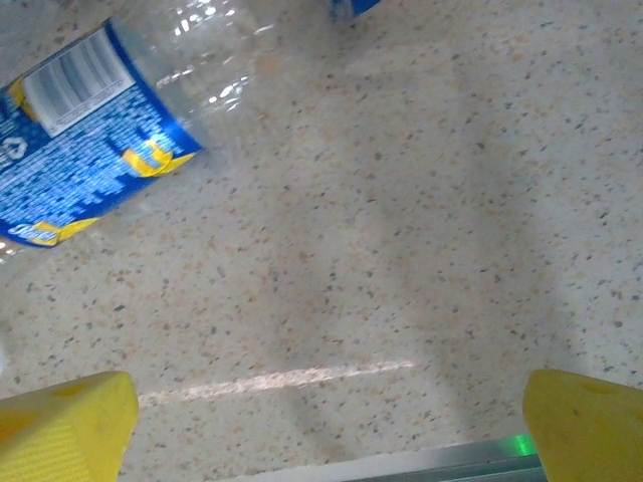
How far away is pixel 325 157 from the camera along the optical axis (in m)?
0.190

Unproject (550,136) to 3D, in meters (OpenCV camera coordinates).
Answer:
(0.110, -0.053, 0.190)

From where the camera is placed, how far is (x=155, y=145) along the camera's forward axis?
0.140m

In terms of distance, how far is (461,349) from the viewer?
19.8 centimetres

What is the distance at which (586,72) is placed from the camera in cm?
18.7

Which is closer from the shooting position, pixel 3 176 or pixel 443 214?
pixel 3 176

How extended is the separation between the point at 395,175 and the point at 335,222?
3.7 cm

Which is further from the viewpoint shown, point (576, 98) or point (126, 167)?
point (576, 98)

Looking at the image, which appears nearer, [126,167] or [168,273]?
[126,167]

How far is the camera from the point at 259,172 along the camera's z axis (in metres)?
0.190

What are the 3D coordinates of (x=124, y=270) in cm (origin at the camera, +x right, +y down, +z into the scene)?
(-9.8, 1.3, 19.3)

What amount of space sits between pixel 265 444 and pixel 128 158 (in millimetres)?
153

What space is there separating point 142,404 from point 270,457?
71 millimetres

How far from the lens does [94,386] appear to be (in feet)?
0.264

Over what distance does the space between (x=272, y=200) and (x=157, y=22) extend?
99mm

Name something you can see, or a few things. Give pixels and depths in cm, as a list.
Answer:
- blue-labelled bottle [90,171]: 13.8 cm

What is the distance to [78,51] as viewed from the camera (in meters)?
0.129

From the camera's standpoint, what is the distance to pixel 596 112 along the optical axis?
0.620 feet
